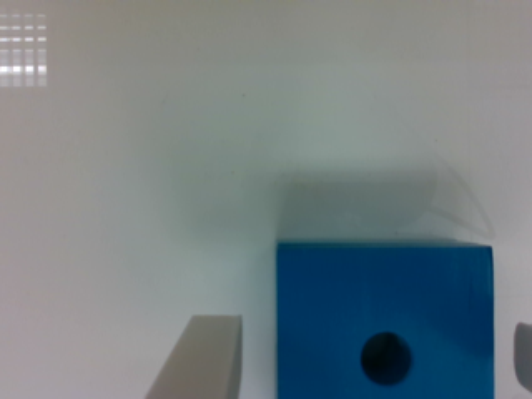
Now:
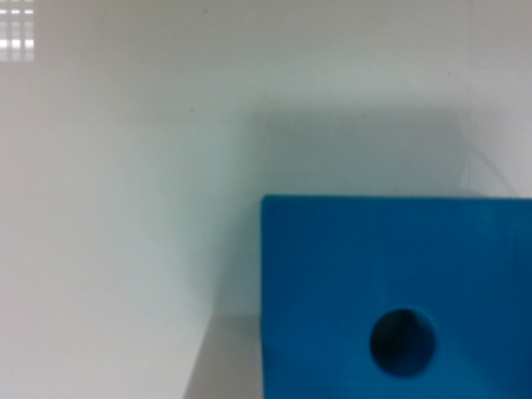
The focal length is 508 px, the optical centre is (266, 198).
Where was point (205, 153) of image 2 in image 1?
[231, 204]
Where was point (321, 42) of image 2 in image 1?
[324, 117]
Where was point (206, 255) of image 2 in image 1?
[231, 285]
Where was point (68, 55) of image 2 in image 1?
[125, 127]
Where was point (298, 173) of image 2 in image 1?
[305, 220]
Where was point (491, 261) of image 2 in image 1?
[454, 296]
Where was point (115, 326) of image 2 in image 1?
[158, 342]
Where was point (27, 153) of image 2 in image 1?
[91, 204]
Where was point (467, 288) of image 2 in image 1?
[436, 316]
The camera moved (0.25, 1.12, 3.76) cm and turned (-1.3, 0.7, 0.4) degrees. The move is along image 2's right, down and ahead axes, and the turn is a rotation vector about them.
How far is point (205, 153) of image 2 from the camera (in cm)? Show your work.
Match in image 1: (231, 204)
Lens distortion: small
Without the rotation = (231, 204) rotated by (1.3, -0.7, -0.4) degrees = (225, 193)
Shift in y = 193 - 153 = 40 px
Pixels from centre = 193 - 198 = -5 px
Depth = (focal length * move down - pixels from centre * move ahead) / shift = (508 * 1.12 - (-5) * 3.76) / 40 = (568.96 - (-18.8)) / 40 = 587.76 / 40 = 14.7 cm
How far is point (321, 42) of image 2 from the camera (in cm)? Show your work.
Match in image 1: (324, 117)
Lens distortion: small
Without the rotation = (324, 117) rotated by (1.3, -0.7, -0.4) degrees = (317, 105)
Shift in y = 105 - 42 = 63 px
Pixels from centre = 105 - 198 = -93 px
Depth = (focal length * move down - pixels from centre * move ahead) / shift = (508 * 1.12 - (-93) * 3.76) / 63 = (568.96 - (-349.68)) / 63 = 918.64 / 63 = 14.6 cm
